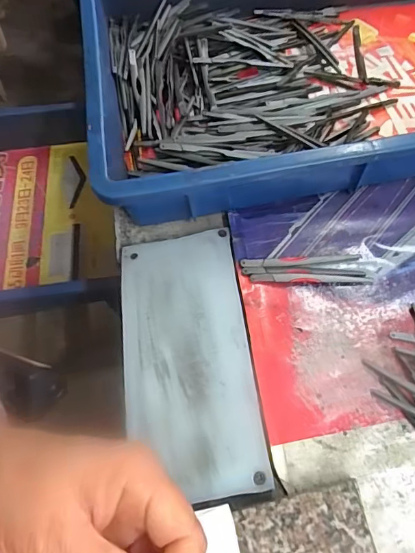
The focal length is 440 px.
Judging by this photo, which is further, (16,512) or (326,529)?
(326,529)

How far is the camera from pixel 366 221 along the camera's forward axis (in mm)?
373

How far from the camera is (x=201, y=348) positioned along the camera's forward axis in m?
0.340

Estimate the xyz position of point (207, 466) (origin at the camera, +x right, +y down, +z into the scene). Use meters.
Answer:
(0.002, 0.126, 0.310)

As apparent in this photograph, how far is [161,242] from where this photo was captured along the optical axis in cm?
38.1

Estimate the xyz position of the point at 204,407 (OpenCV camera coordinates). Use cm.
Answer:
(0.0, 9.2, 32.5)

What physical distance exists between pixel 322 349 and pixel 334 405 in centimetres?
4.1

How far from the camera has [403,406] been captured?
12.23 inches

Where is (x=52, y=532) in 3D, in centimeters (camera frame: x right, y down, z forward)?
(-6.2, 10.3, 19.8)

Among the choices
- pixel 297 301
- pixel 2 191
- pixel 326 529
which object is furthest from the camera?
pixel 2 191

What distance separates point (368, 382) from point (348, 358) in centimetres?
2.2

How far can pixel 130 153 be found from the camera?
1.329ft

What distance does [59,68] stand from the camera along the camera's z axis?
1.497 metres

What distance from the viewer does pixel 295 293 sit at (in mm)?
357

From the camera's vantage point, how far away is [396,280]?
0.354 meters

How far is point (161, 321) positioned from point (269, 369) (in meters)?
0.091

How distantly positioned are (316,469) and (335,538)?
0.142 ft

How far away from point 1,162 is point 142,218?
1.249 feet

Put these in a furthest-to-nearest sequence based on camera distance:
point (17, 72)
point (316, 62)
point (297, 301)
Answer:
point (17, 72), point (316, 62), point (297, 301)

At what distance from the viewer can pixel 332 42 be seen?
45.9 centimetres

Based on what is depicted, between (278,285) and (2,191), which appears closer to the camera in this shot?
(278,285)

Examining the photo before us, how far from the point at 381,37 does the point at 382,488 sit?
0.457m

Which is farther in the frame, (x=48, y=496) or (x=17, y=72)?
(x=17, y=72)
